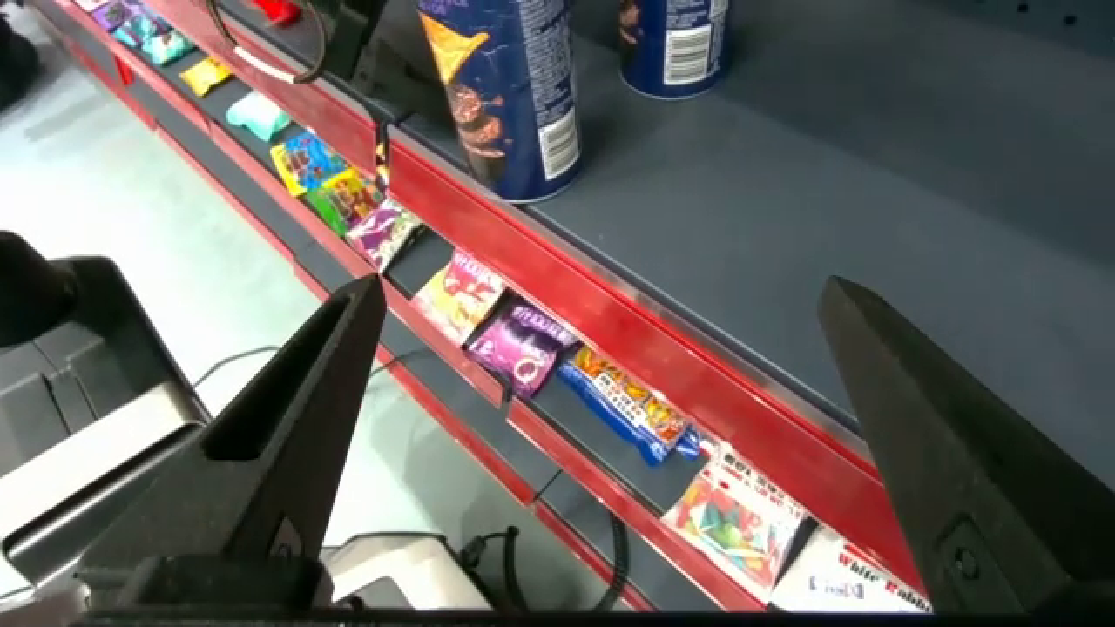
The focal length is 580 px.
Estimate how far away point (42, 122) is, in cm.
196.8
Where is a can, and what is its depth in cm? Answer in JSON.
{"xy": [500, 40], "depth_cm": 23.0}
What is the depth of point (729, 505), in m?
0.590
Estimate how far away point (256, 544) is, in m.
0.072
